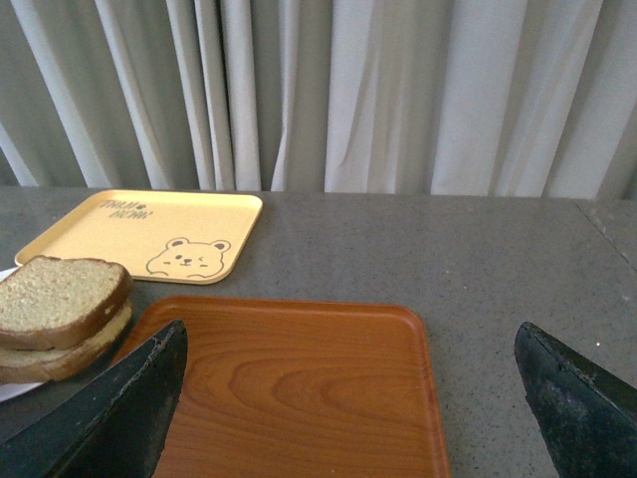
true distance the spot at pixel [193, 310] to the wooden tray at [290, 378] - 15.3 cm
depth order the sandwich at [60, 293] vs the spot at pixel [110, 141] - farther - the spot at pixel [110, 141]
the spot at pixel [348, 439]-to-wooden tray at [290, 378] depth gap - 5.2 cm
the spot at pixel [399, 61] camera depth - 56.2 cm
the spot at pixel [193, 310] camera distance - 45.8 cm
